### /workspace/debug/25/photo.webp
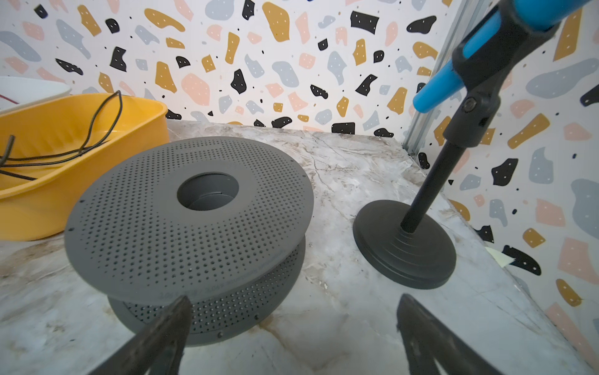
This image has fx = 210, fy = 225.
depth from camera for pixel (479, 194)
35 centimetres

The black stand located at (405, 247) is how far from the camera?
23 centimetres

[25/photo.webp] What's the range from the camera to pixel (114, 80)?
43 centimetres

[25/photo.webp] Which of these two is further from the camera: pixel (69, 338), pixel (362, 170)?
pixel (362, 170)

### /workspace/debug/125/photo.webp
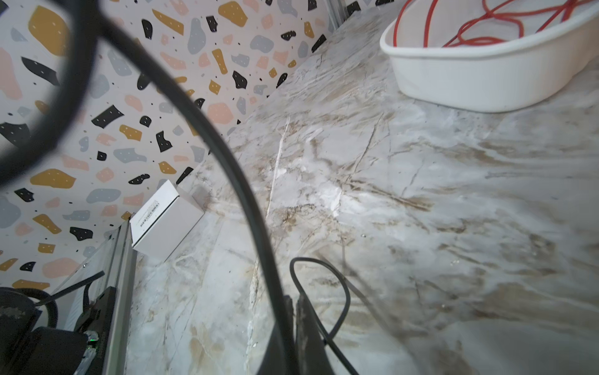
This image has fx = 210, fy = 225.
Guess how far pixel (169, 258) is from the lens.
32 centimetres

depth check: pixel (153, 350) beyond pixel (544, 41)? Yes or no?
yes

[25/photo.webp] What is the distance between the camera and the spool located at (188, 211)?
17 centimetres

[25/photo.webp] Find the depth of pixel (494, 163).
33 centimetres

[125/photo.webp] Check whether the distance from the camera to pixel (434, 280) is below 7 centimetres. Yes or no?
no

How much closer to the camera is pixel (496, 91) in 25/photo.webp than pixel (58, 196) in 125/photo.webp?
29 centimetres

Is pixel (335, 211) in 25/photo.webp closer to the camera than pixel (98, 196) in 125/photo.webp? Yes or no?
yes

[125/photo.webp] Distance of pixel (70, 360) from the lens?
24 centimetres

